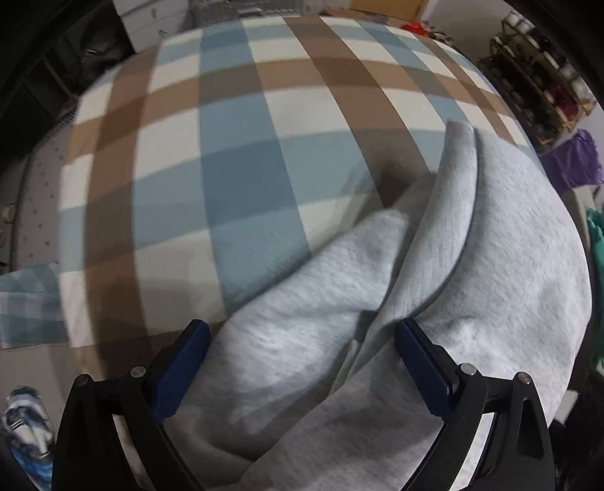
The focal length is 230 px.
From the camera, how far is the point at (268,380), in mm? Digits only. 110
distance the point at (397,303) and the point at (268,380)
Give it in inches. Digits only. 3.1
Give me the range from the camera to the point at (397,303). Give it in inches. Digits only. 4.5
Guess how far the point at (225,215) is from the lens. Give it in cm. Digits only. 15.0
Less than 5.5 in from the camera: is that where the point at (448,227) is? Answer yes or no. yes
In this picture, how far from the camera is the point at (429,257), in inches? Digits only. 4.3
